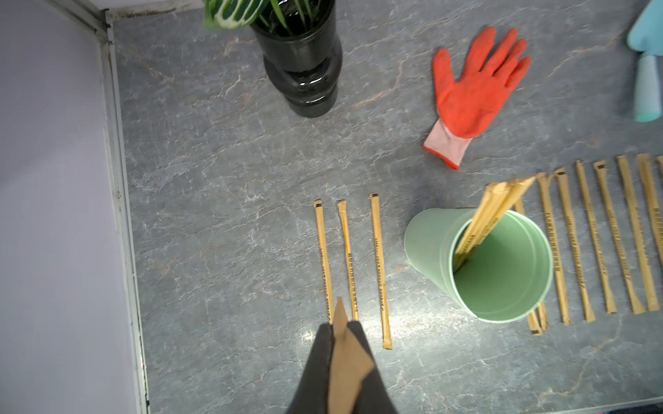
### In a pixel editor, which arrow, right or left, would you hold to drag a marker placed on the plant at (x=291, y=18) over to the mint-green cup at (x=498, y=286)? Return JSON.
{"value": "right"}

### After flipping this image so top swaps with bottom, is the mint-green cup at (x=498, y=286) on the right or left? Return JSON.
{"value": "right"}

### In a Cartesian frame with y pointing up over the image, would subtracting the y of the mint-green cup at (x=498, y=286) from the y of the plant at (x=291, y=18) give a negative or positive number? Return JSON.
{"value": "positive"}

